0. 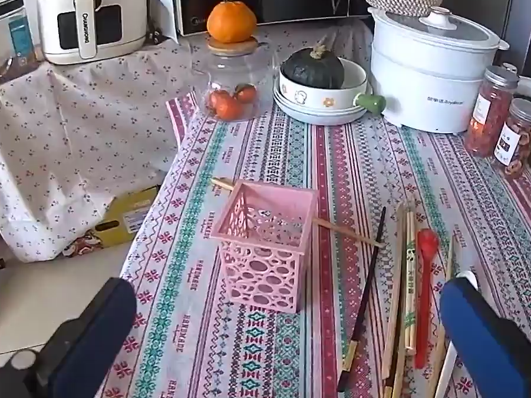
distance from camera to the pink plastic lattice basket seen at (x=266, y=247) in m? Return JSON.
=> {"estimate_m": 0.276}
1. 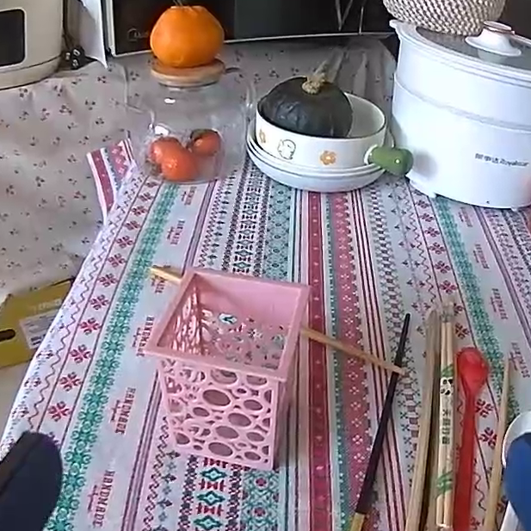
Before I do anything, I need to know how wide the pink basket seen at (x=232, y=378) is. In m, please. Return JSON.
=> {"estimate_m": 0.075}
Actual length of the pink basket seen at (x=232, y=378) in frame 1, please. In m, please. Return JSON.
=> {"estimate_m": 0.117}
